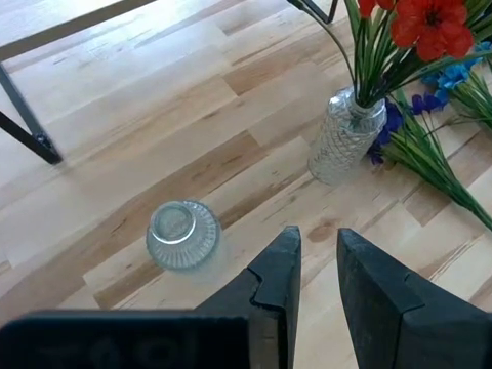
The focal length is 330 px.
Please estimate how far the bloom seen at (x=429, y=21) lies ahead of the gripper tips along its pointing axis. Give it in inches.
3.4 inches

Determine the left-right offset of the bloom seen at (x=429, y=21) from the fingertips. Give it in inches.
2.3 inches right

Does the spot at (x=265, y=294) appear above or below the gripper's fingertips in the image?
below

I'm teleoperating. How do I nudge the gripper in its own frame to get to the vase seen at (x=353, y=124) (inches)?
1.7 inches right, 0.3 inches up and 7.6 inches forward

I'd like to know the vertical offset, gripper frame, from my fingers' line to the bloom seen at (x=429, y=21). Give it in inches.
3.0 inches up

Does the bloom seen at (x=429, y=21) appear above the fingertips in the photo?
yes

